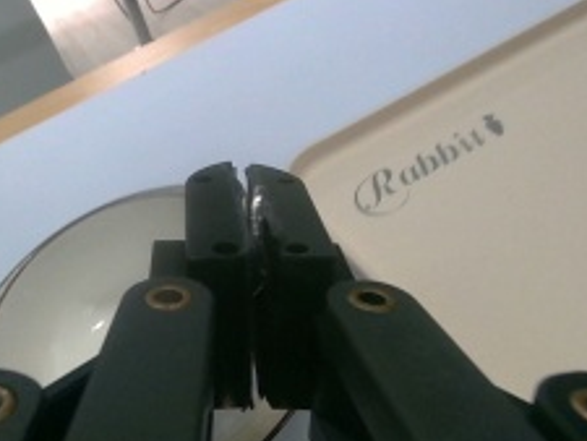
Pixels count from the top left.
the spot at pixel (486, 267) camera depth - 27.8 cm
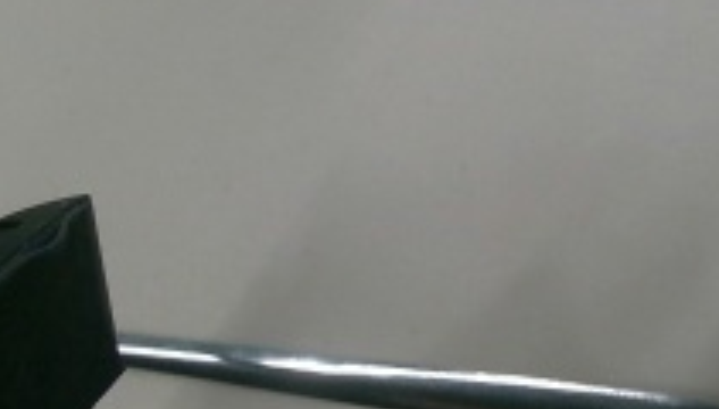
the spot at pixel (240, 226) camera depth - 13.5 cm
